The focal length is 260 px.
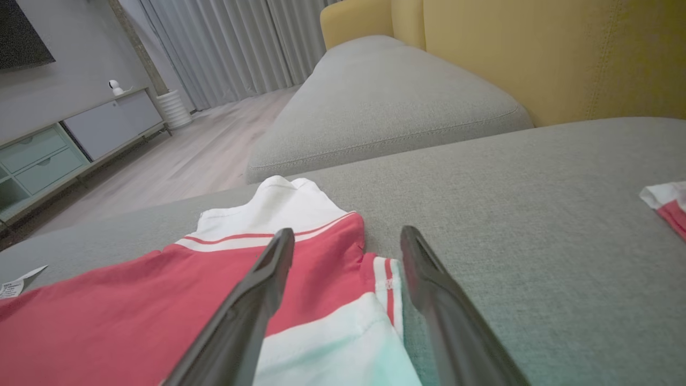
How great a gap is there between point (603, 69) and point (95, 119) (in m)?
2.764

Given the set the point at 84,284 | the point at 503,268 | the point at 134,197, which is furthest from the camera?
the point at 134,197

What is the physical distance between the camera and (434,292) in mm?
77

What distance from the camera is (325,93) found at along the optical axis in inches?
28.25

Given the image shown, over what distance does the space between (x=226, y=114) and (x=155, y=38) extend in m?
1.403

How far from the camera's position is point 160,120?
2545mm

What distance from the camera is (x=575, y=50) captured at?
364 mm

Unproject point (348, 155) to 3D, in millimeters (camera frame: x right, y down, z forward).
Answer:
(8, -107, 476)

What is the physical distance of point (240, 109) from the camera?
9.621 feet

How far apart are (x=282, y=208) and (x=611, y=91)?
47.8 cm

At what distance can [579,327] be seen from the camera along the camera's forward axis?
0.378ft

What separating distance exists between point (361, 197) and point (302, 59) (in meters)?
3.486

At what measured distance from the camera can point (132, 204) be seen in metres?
1.432

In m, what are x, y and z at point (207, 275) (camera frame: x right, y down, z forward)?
(-0.099, 0.044, 0.190)

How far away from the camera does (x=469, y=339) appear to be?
2.49 inches

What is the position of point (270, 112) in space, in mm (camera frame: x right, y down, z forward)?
(-653, -915, 2368)

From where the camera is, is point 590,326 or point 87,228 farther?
point 87,228

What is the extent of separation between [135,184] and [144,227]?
1.798 meters

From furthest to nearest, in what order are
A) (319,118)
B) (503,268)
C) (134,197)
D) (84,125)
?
(84,125)
(134,197)
(319,118)
(503,268)

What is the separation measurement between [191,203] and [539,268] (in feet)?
1.186

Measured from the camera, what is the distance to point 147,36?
9.525 feet

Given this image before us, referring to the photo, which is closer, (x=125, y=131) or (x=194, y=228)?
(x=194, y=228)

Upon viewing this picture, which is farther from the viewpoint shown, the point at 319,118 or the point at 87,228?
the point at 319,118
